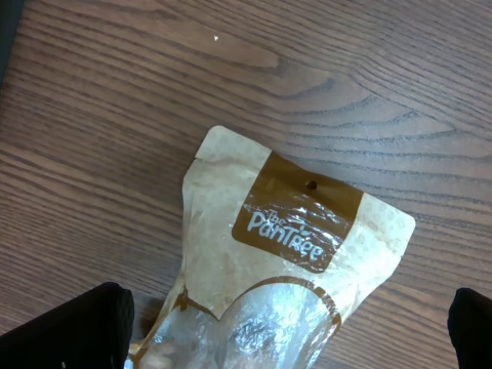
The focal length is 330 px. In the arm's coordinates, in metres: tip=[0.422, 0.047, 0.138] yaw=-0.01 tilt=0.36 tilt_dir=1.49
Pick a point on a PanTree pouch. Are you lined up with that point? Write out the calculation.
PanTree pouch: at (294, 241)
Spot straight below the gripper: (281, 219)
Gap right in the image ~ 0.008 m
Gap up in the image ~ -0.015 m
Image right, in the arm's axes = (cos(yaw), sin(yaw)) = (cos(-0.01), sin(-0.01)) = (1.000, -0.010)
Image up, in the arm's axes = (-sin(yaw), cos(yaw)) = (0.010, 1.000)
Move = gap right * image right + gap up * image up = 0.008 * (1.000, -0.010) + (-0.015) * (0.010, 1.000) = (0.008, -0.015) m
Goal = tip + move = (0.422, 0.047) + (0.008, -0.015) = (0.430, 0.032) m
Length of the move = sqrt(0.008**2 + (-0.015)**2) = 0.017 m
Lined up (within 0.02 m)? 0.017 < 0.02, so yes
